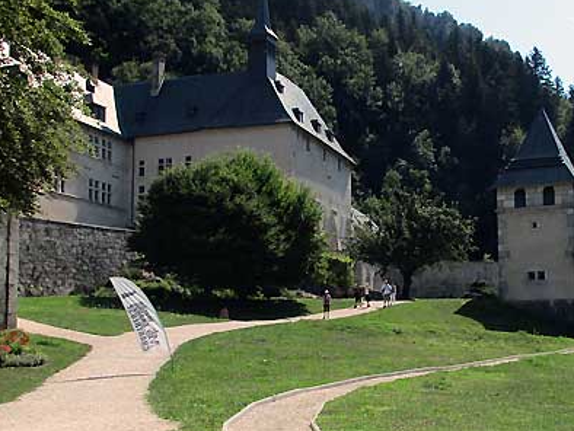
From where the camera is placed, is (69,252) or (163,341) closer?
(163,341)

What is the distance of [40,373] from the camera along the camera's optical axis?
2175 centimetres

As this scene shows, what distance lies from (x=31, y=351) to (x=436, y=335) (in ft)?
60.2

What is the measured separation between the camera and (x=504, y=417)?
1385 centimetres

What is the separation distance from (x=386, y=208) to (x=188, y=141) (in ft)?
52.7

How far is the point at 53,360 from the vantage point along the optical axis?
954 inches

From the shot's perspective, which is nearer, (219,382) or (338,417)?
(338,417)

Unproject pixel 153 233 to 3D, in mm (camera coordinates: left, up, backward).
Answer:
(6695, -972, -45032)

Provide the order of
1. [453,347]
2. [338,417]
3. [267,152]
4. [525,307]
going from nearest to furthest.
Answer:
[338,417]
[453,347]
[525,307]
[267,152]

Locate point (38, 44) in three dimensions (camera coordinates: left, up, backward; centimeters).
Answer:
(503, 347, -1864)

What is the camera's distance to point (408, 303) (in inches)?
1927

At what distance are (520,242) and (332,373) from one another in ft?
116

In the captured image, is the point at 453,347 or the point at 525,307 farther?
the point at 525,307

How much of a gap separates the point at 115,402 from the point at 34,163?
5454 mm

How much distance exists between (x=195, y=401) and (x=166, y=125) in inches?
2075

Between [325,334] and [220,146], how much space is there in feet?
117

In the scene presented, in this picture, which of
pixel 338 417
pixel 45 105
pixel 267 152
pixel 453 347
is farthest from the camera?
pixel 267 152

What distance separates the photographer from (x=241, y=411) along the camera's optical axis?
1487cm

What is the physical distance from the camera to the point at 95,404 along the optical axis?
1643cm

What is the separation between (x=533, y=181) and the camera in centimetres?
5452

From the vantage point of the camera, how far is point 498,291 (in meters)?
55.2

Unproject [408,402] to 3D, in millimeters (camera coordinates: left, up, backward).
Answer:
(-2280, -3515, -16035)

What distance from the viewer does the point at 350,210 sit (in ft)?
246
